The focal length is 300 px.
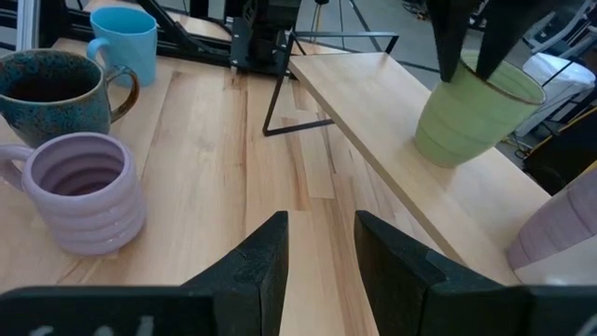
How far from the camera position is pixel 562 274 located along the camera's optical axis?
0.225 m

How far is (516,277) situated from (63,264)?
43.2 cm

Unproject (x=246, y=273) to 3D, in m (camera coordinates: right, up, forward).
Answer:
(-0.010, -0.021, 0.062)

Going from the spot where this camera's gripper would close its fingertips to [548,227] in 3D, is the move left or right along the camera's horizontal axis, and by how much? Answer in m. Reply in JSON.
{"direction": "right", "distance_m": 0.186}

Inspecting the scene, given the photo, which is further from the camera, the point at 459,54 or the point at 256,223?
the point at 256,223

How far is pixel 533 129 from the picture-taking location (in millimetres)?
2485

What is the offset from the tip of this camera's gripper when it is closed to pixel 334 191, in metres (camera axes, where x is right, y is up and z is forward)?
(0.048, -0.015, 0.362)

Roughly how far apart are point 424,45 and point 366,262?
3.814 metres

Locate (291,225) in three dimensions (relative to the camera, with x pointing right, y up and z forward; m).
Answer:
(-0.007, -0.074, 0.409)

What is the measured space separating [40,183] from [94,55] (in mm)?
233

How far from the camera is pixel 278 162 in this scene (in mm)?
478

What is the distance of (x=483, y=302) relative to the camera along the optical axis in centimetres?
4.5

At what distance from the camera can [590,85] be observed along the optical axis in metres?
2.091

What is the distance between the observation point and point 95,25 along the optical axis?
42.2 cm

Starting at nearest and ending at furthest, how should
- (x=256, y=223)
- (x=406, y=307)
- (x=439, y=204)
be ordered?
(x=406, y=307) → (x=439, y=204) → (x=256, y=223)

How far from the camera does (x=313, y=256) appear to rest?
388 millimetres

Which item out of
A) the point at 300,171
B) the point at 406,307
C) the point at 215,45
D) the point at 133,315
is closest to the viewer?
the point at 133,315

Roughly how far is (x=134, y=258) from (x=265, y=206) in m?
0.167

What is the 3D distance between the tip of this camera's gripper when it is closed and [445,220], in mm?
224

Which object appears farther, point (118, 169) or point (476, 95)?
point (118, 169)

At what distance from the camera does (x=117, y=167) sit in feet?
1.026

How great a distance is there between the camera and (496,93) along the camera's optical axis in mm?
255

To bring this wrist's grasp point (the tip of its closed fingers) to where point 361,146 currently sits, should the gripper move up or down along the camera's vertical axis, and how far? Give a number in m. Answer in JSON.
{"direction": "up", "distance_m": 0.045}

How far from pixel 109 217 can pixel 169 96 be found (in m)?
0.290

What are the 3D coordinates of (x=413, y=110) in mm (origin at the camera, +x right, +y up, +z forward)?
(157, 80, 404)

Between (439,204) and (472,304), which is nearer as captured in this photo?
(472,304)
